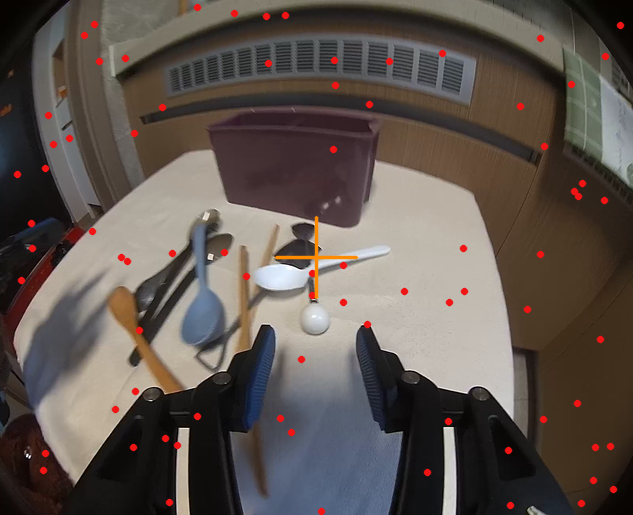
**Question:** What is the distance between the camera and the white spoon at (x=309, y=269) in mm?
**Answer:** The white spoon at (x=309, y=269) sits about 205 millimetres away.

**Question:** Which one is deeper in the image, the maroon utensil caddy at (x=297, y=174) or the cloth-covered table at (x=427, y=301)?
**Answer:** The maroon utensil caddy is more distant.

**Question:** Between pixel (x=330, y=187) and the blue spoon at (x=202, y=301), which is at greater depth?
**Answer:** I think pixel (x=330, y=187).

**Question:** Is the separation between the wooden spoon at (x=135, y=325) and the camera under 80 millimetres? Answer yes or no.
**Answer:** No.

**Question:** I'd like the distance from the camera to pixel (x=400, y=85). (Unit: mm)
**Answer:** 267 millimetres.

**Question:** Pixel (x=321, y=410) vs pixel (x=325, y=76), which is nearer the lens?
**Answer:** Pixel (x=321, y=410), I think.

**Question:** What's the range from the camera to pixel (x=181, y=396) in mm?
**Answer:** The depth is 72 millimetres.

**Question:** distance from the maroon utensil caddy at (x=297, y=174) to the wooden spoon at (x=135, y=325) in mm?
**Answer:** ~207 millimetres

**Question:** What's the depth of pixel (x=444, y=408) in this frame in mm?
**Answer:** About 65 millimetres from the camera.

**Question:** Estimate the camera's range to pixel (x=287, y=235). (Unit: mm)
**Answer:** About 249 millimetres.

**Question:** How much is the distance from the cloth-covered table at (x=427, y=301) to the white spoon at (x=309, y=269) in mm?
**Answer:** Roughly 106 millimetres.

